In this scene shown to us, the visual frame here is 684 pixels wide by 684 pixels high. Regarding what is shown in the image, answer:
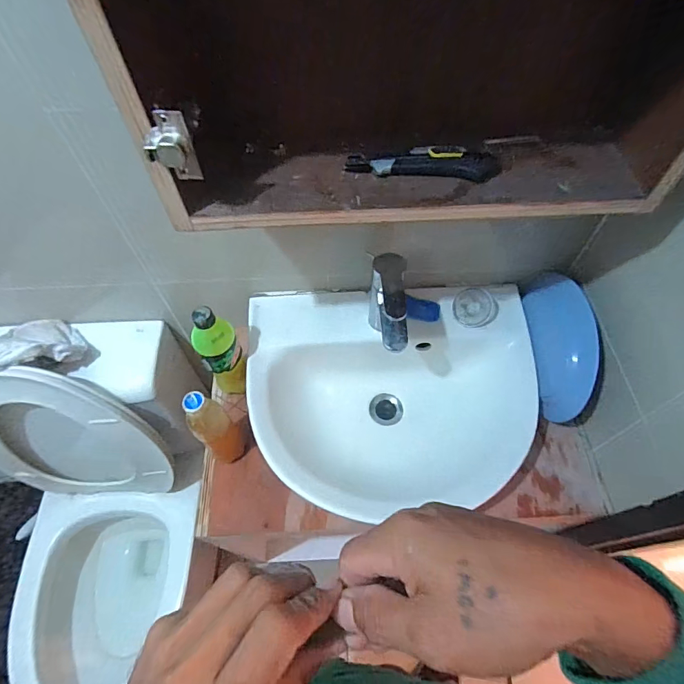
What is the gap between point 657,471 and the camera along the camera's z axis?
55.8cm

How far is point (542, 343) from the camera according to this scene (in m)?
0.686

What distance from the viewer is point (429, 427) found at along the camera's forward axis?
2.481 ft

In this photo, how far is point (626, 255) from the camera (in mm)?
597

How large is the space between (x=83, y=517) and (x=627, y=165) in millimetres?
1190

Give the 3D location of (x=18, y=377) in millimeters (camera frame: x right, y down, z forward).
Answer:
(-515, 57, 669)

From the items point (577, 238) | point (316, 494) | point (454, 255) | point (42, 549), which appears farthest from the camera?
point (42, 549)

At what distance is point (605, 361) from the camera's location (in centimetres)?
65.7

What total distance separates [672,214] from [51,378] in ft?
3.049

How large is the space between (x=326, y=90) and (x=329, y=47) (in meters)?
0.039

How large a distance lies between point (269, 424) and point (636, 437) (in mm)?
541

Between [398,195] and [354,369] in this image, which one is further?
[354,369]

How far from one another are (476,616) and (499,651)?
1.7 centimetres

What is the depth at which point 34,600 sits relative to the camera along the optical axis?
880 millimetres

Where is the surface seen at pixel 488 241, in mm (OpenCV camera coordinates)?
(271, -185, 775)

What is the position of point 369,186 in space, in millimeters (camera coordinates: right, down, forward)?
(29, -163, 440)

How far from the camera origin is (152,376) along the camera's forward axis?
0.767 metres

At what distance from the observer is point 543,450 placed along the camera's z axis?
2.283 feet

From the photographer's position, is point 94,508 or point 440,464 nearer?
point 440,464

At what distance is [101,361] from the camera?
0.762 metres

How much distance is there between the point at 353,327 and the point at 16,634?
0.922 metres

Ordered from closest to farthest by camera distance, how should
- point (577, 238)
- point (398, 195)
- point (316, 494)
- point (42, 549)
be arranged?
point (398, 195) < point (316, 494) < point (577, 238) < point (42, 549)
